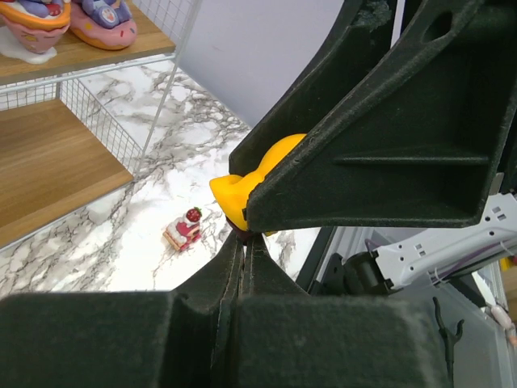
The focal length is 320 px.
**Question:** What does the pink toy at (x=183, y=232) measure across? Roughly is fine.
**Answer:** 5 cm

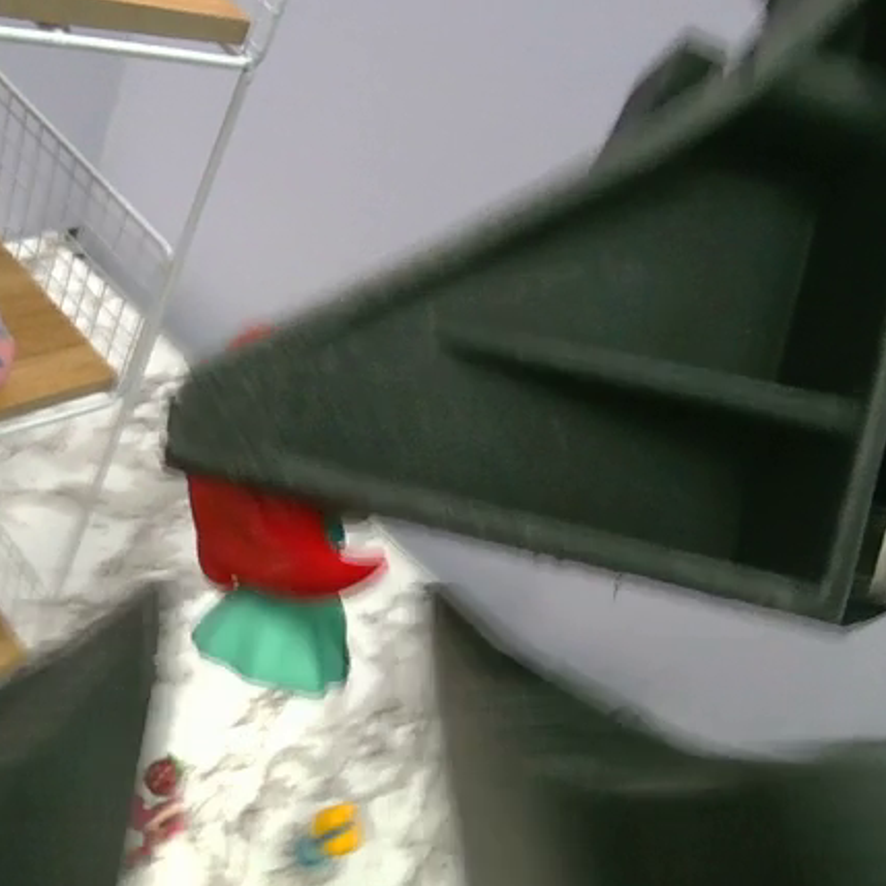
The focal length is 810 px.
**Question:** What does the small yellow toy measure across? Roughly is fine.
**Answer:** 3 cm

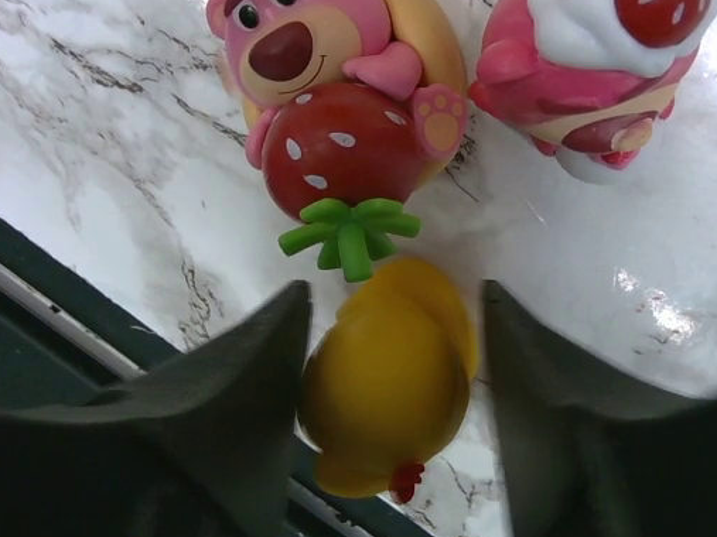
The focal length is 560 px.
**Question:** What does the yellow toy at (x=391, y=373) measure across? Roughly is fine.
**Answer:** 4 cm

